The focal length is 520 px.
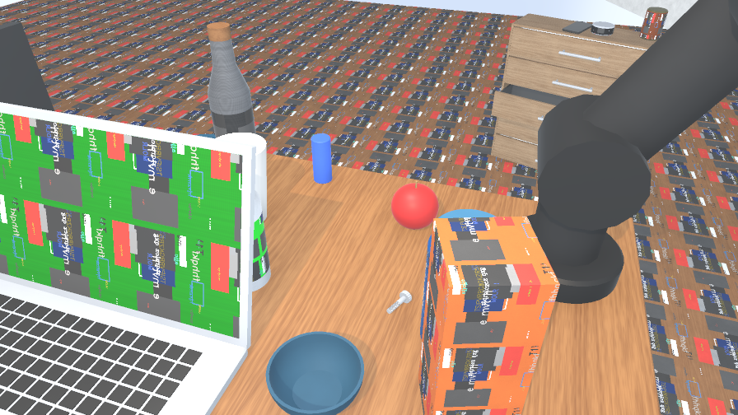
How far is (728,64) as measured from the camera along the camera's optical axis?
0.436 m

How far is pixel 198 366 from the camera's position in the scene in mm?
505

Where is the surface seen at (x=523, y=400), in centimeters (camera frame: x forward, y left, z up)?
(41.2, -12.3, -15.4)

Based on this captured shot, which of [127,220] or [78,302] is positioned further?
[78,302]

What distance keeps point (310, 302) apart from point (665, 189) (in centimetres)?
224.1

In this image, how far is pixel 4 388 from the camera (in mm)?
485

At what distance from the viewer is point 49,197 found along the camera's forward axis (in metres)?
0.545

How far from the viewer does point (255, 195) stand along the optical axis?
1.842ft

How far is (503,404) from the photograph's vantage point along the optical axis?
41.4cm

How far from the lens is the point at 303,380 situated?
0.503 meters

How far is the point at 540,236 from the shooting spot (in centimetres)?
60.0

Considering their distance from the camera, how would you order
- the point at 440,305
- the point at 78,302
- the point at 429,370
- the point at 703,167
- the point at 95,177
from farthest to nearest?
1. the point at 703,167
2. the point at 78,302
3. the point at 95,177
4. the point at 429,370
5. the point at 440,305

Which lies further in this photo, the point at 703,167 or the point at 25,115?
the point at 703,167

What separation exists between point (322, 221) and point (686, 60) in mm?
459

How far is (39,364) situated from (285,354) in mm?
242

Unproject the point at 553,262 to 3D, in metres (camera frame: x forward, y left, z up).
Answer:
(0.598, -0.214, -0.064)

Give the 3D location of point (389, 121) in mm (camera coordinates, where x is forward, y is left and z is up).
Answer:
(2886, -113, 481)

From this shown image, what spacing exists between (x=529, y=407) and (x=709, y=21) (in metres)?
0.373

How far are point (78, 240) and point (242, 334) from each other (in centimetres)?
20.6

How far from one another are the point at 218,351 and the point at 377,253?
0.766 feet

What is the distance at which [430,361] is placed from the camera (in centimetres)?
42.7

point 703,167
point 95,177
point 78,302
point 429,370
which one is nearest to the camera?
point 429,370

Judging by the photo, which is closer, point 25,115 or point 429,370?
point 429,370
